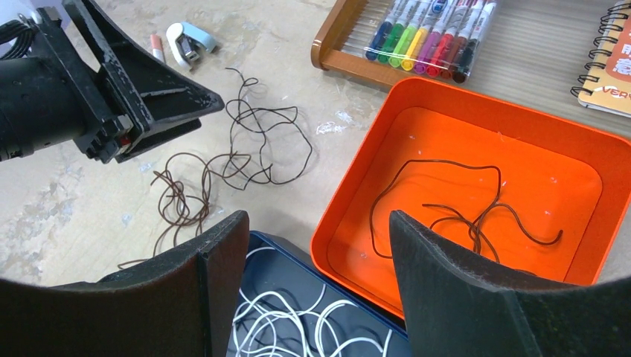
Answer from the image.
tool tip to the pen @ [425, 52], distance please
Around 22.8 centimeters, I'd say.
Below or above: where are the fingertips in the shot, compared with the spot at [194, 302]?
The fingertips appear above the spot at [194, 302] in the shot.
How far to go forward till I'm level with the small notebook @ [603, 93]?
13.3 centimeters or so.
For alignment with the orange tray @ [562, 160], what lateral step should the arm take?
20.9 centimeters right, approximately.
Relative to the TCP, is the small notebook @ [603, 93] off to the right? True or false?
True.
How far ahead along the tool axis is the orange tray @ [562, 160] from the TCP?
About 10.6 centimeters.
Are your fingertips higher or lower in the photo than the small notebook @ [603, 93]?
In the photo, the fingertips appear lower than the small notebook @ [603, 93].
